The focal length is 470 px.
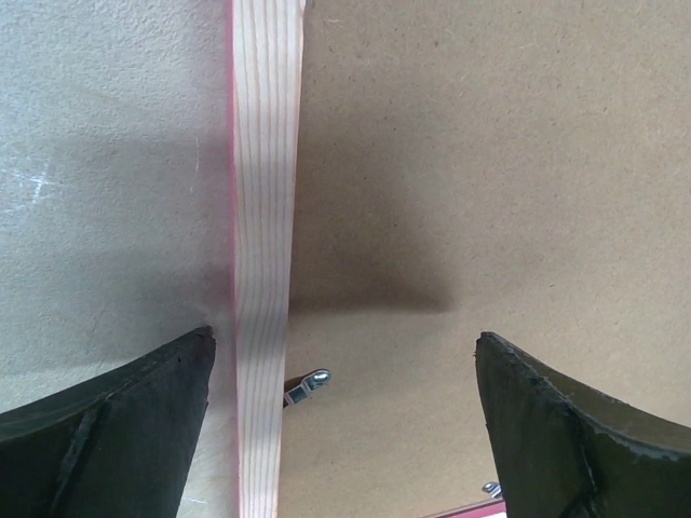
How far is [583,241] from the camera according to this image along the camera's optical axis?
17.8cm

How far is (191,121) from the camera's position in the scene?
0.12 m

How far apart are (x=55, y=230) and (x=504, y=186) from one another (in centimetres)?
13.3

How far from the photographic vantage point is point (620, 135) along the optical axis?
0.16 meters

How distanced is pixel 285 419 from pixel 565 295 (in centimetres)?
12.6

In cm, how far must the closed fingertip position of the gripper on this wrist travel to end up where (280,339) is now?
2.2

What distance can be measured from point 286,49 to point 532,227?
0.11 meters

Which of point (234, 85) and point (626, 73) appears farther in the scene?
point (626, 73)

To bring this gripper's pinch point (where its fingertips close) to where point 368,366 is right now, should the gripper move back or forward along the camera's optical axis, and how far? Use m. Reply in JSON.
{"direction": "forward", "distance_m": 0.031}

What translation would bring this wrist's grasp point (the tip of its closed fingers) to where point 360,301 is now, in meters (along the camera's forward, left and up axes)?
(0.012, -0.005, 0.011)

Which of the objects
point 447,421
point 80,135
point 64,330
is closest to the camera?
point 80,135

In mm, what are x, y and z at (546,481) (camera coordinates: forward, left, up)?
(89, -40, -44)

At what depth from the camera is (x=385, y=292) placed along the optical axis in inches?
6.39

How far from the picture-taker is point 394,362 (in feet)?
0.60

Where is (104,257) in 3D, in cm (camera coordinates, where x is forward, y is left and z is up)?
(12.9, 6.5, 0.0)

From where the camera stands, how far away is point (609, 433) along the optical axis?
0.07 metres

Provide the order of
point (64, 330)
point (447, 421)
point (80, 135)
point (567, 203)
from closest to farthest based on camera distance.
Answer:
point (80, 135) → point (64, 330) → point (567, 203) → point (447, 421)

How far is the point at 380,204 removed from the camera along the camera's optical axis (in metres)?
0.14

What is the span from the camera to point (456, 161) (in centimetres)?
14.3

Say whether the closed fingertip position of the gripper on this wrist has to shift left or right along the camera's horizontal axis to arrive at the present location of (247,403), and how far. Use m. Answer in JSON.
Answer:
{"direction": "left", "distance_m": 0.034}

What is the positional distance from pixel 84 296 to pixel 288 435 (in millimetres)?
96

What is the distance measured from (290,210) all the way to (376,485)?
15.8 centimetres

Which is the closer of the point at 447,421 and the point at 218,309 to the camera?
the point at 218,309

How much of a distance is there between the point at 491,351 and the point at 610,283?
10.3cm

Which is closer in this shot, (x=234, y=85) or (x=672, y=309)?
(x=234, y=85)

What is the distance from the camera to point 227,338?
0.15m

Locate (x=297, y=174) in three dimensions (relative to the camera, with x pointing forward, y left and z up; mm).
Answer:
(130, 13, 23)
